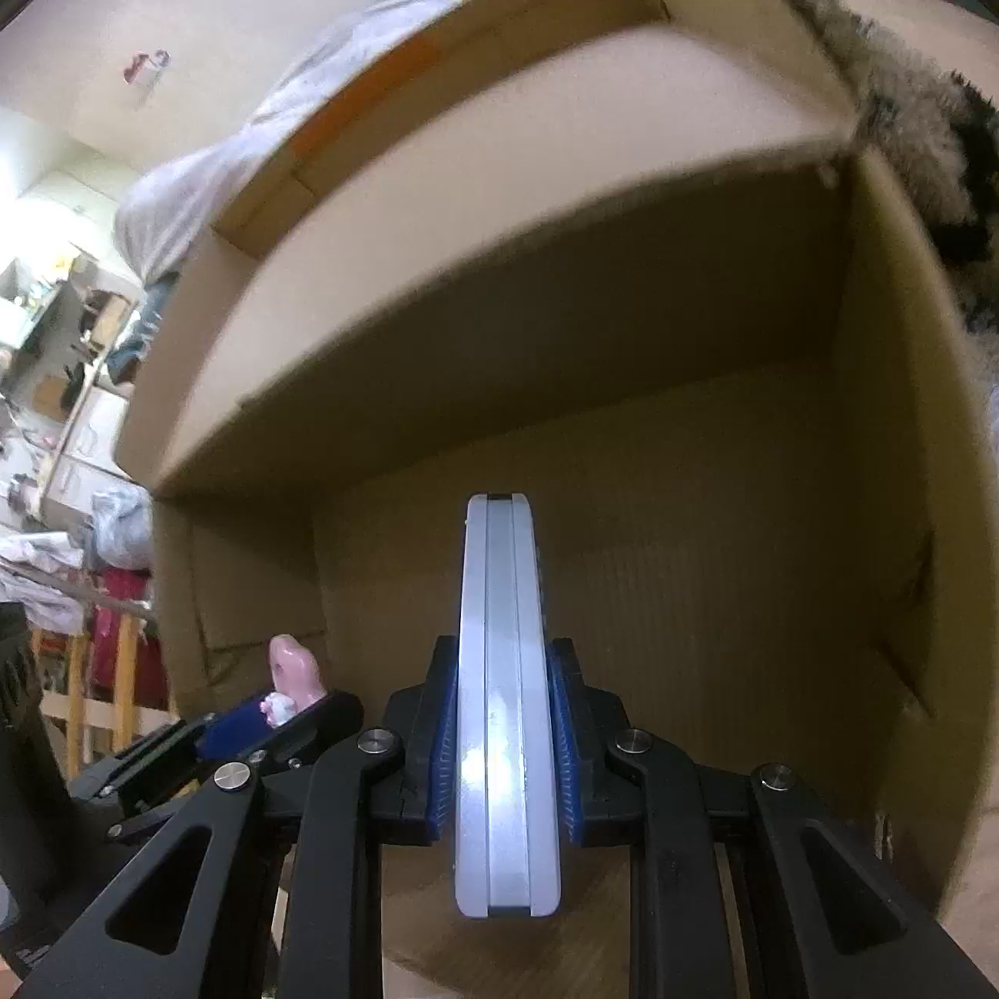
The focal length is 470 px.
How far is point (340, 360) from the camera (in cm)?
10.2
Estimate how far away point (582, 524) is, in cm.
17.6
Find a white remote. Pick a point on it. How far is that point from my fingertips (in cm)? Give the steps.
Where the fingertips would meet: pixel (511, 662), depth ≈ 12.9 cm
White remote: pixel (500, 654), depth ≈ 10.0 cm
Forward = object depth − fingertip depth = 10.0 − 12.9 = -2.9 cm
Right of the fingertips ≈ -0.3 cm
Down from the fingertips ≈ -1.0 cm
Straight-line distance = √(forward² + right² + down²) = √((-2.9)² + (-0.3)² + (-1.0)²) = 3.1 cm
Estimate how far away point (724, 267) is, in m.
0.077
